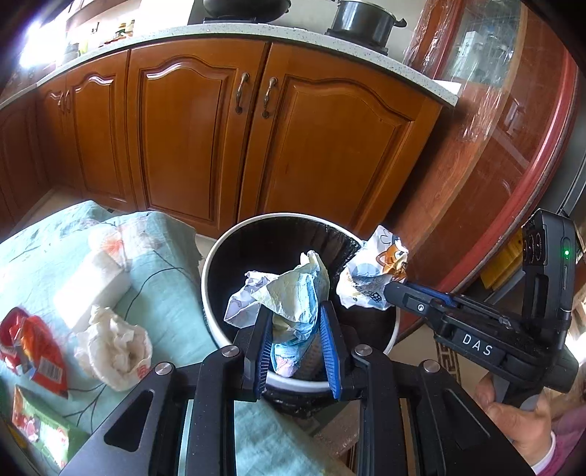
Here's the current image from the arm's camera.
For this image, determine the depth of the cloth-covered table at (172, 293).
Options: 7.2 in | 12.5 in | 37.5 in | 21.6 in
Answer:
7.2 in
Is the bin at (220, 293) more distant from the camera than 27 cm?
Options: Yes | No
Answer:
No
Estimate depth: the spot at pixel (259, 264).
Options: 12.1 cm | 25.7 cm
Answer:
25.7 cm
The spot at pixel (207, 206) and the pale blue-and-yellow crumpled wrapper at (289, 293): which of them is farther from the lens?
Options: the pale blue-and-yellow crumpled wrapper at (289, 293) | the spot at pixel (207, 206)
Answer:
the spot at pixel (207, 206)
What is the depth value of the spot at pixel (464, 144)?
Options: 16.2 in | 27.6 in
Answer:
16.2 in
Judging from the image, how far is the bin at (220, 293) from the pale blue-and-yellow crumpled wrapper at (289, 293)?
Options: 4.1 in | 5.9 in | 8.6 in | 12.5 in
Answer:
4.1 in
